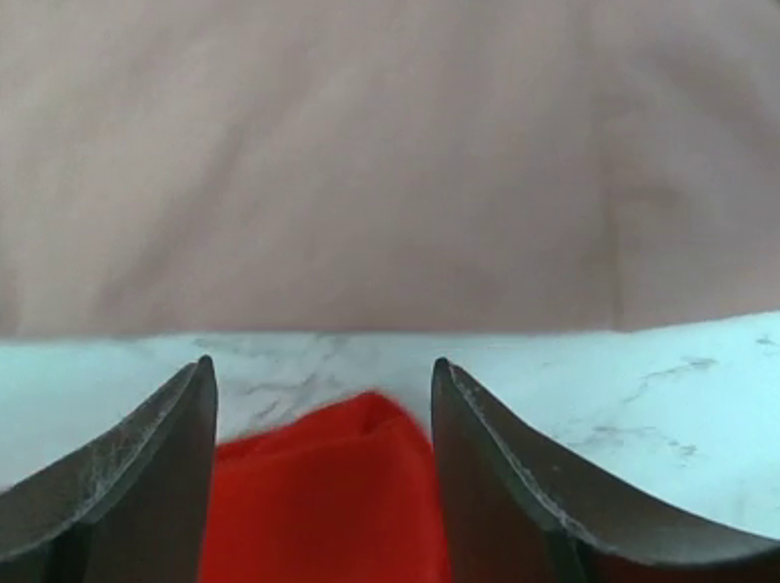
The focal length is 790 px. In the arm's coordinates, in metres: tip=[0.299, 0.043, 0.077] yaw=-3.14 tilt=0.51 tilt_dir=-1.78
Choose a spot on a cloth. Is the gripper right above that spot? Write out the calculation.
Cloth: pixel (452, 67)
Spot straight below the gripper: (293, 272)
Gap right in the picture ≈ 0.040 m
Gap up in the picture ≈ 0.054 m
Picture right, in the arm's axes = (cos(yaw), sin(yaw)) = (cos(-3.14), sin(-3.14)) = (-1.000, -0.002)
Picture up, in the arm's axes = (-sin(yaw), cos(yaw)) = (0.002, -1.000)
Move = gap right × picture right + gap up × picture up = 0.040 × (-1.000, -0.002) + 0.054 × (0.002, -1.000) = (-0.040, -0.054) m
New position = tip + move = (0.299, 0.043) + (-0.040, -0.054) = (0.259, -0.011) m
Distance to move = √((-0.040)² + (-0.054)²) = 0.067 m
Lined up (within 0.02 m)? 0.067 ≥ 0.02, so no
